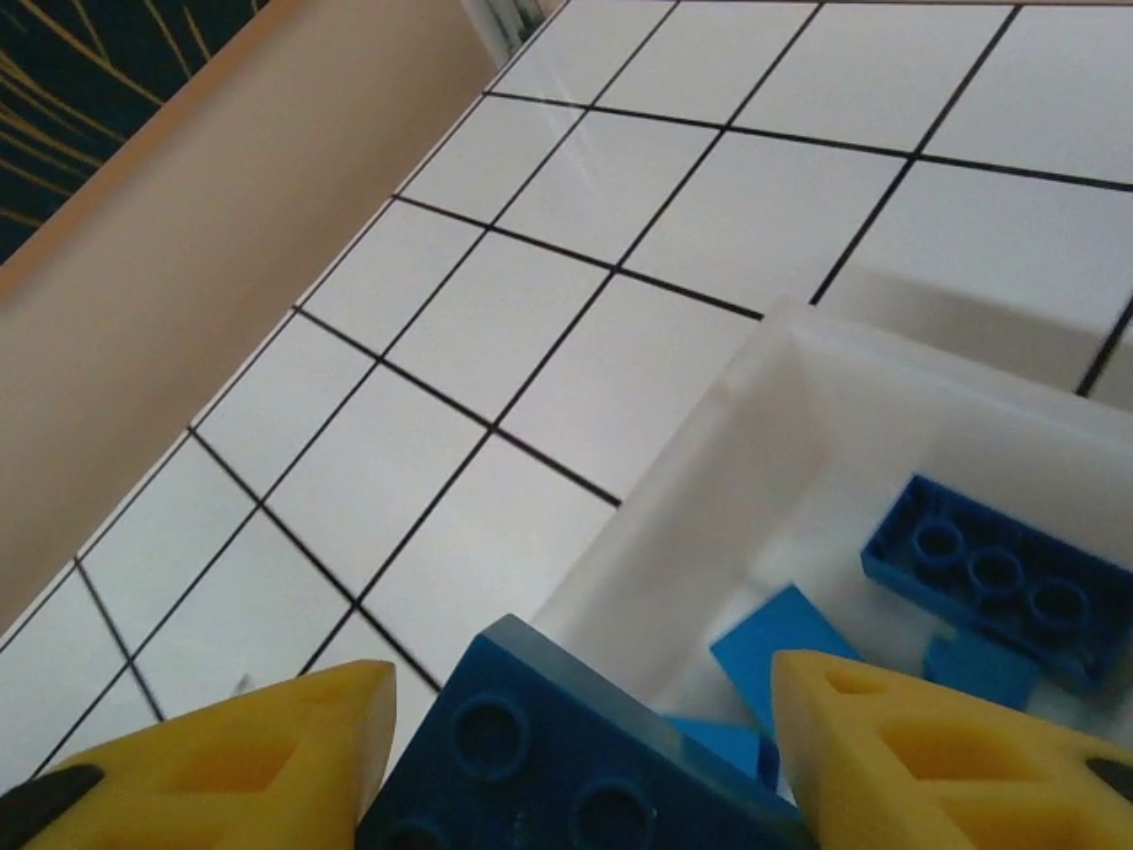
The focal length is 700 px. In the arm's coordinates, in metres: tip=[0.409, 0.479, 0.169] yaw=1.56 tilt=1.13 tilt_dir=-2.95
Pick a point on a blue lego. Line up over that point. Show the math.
Blue lego: pixel (531, 726)
Spot straight below the gripper: (581, 690)
Error right in the picture ≈ -0.003 m
Error up in the picture ≈ -0.006 m
Picture right, in the arm's axes = (cos(yaw), sin(yaw)) = (cos(1.56), sin(1.56)) = (0.011, 1.000)
Picture up, in the arm's axes = (-sin(yaw), cos(yaw)) = (-1.000, 0.011)
Move = error right × picture right + error up × picture up = -0.003 × (0.011, 1.000) + (-0.006) × (-1.000, 0.011) = (0.006, -0.003) m
Target = tip + move = (0.409, 0.479) + (0.006, -0.003) = (0.415, 0.476) m
Length of the move = √(0.006² + (-0.003)²) = 0.007 m
Lined up already (within 0.02 m)? 0.007 < 0.02, so yes
